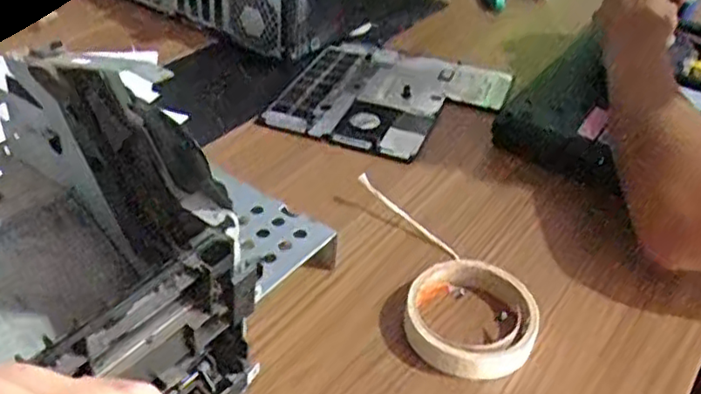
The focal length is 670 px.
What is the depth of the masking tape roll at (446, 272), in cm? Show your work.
Edge pixels: (359, 181), (538, 305)
True size ≈ 15.6 cm
Size in pixels = √((538 − 359)² + (305 − 181)²) = 218 px
Distance = focal length × true size ÷ size in pixels = 670 × 15.6 ÷ 218 = 47.9 cm
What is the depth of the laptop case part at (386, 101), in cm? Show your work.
Edge pixels: (260, 118), (511, 77)
True size ≈ 26.3 cm
Size in pixels = √((511 − 260)² + (118 − 77)²) = 254 px
Distance = focal length × true size ÷ size in pixels = 670 × 26.3 ÷ 254 = 69.4 cm
